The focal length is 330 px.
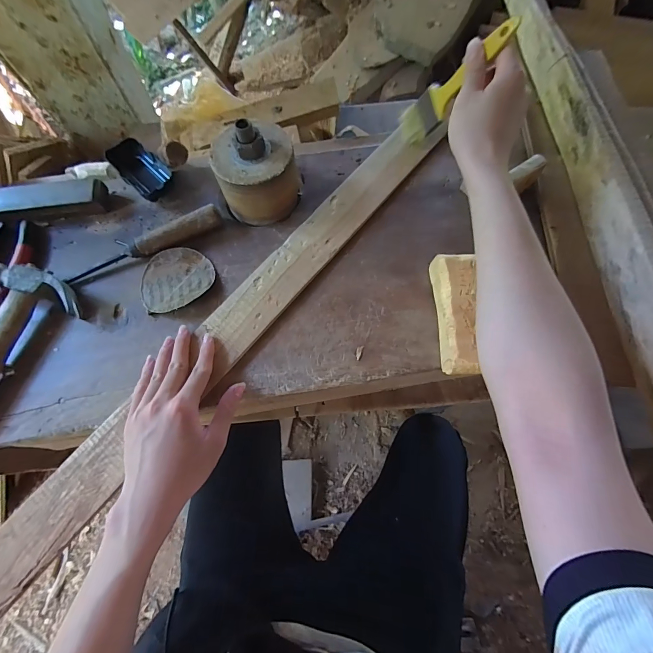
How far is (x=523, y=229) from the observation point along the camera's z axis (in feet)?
1.014

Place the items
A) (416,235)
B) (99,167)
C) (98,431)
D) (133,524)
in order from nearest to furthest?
(133,524), (98,431), (416,235), (99,167)

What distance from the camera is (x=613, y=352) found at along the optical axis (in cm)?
36.1

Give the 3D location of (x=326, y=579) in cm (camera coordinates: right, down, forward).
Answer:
(-0.1, 38.3, 50.4)

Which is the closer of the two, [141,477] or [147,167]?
[141,477]

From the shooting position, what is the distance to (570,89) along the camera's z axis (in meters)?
0.442

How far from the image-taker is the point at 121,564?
0.277 metres

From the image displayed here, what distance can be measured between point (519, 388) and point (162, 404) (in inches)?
12.64

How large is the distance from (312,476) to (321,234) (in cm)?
81.3

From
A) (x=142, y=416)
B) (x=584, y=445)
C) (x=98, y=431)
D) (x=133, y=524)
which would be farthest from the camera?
(x=98, y=431)

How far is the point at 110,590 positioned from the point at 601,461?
1.305 feet

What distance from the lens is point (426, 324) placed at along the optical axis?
1.267 ft

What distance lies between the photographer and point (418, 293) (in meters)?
0.399

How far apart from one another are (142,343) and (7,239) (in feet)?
0.794

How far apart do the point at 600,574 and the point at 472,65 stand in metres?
0.455

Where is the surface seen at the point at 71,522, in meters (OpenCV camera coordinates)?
(-0.248, 0.190, 0.322)

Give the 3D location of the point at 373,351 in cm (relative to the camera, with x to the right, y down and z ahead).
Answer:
(5.4, 2.9, 37.8)

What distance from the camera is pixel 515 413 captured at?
28.1 cm

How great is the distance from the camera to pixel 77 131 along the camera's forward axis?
0.644 meters

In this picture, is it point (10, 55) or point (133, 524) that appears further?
point (10, 55)

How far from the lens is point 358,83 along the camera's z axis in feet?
4.340

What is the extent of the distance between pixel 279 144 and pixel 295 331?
22.5 cm
